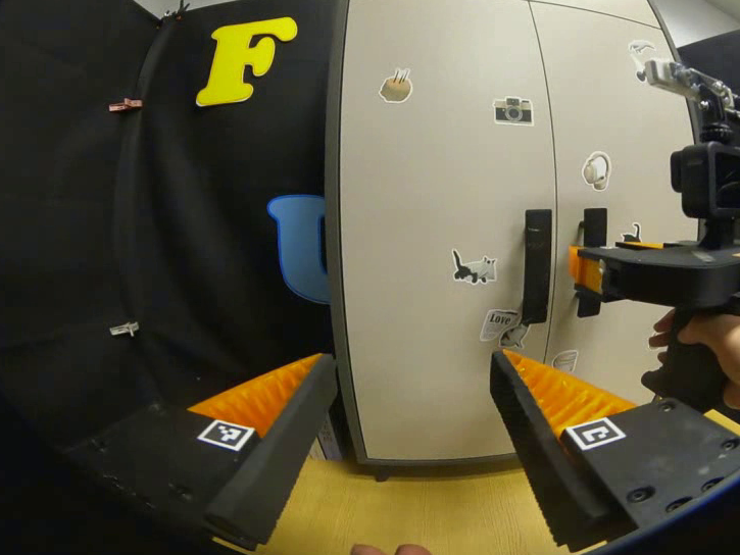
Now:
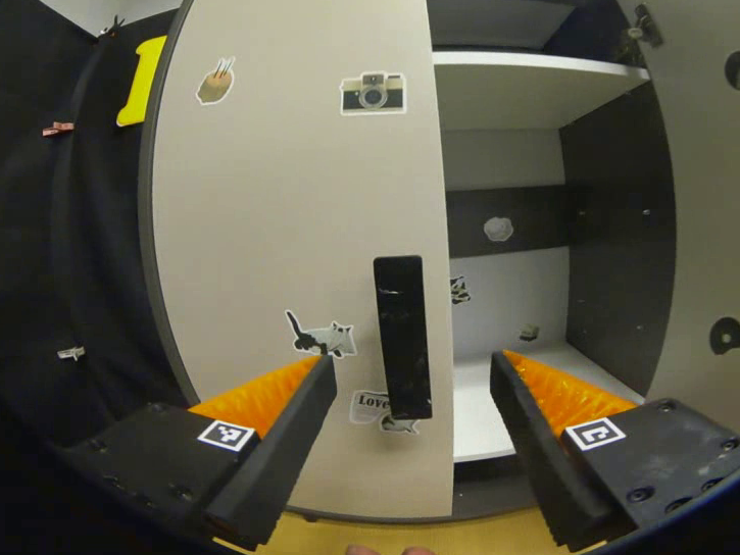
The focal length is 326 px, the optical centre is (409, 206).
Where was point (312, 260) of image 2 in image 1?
[475, 214]
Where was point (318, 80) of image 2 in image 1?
[477, 96]
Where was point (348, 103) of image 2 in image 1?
[498, 116]
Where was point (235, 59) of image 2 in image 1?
[410, 70]
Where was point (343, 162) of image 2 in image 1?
[496, 153]
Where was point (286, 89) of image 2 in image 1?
[455, 100]
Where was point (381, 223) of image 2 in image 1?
[518, 192]
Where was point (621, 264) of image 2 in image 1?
hidden
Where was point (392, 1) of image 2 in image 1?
[517, 43]
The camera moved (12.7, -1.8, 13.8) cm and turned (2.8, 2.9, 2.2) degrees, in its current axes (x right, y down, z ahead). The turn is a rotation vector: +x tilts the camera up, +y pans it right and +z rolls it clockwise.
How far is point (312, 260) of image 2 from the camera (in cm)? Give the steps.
In image 1: (475, 214)
Lens distortion: too large to triangulate
Depth ≈ 22.9 cm
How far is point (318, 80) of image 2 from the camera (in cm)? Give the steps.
In image 1: (477, 96)
Lens distortion: too large to triangulate
Depth ≈ 23.2 cm
